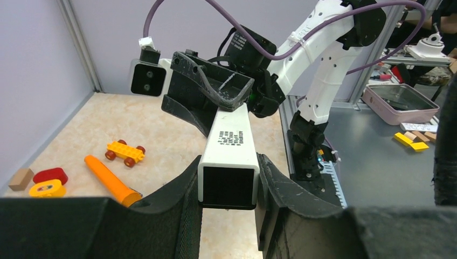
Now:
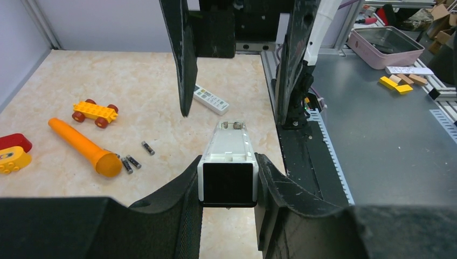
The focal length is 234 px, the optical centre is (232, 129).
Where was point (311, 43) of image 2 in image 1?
[324, 103]
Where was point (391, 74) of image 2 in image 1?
[406, 131]
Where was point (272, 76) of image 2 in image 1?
[288, 127]
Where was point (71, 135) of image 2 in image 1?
[102, 172]
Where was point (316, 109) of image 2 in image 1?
[330, 161]
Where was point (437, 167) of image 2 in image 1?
out of view
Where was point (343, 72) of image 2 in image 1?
[358, 126]
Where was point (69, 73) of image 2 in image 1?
[106, 114]
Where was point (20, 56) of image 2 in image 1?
[69, 98]
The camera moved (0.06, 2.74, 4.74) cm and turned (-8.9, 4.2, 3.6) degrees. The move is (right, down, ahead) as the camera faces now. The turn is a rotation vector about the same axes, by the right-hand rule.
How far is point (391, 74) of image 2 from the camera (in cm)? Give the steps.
In image 1: (406, 131)
Lens distortion: small
Corrected for the turn = (406, 131) rotated by (8.9, -4.2, -3.6) degrees = (382, 85)
Parallax in y = 85 − 74 = 11 px
Pixels from centre = 85 − 129 = -44 px
Depth = (focal length × move down − pixels from centre × move ahead) ÷ parallax = (234 × 2.74 − (-44) × 4.74) ÷ 11 = (641.16 − (-208.56)) ÷ 11 = 849.72 ÷ 11 = 77.2 cm
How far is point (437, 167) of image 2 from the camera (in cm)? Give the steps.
In image 1: out of view, so can't triangulate
Estimated depth ≈ 55.5 cm
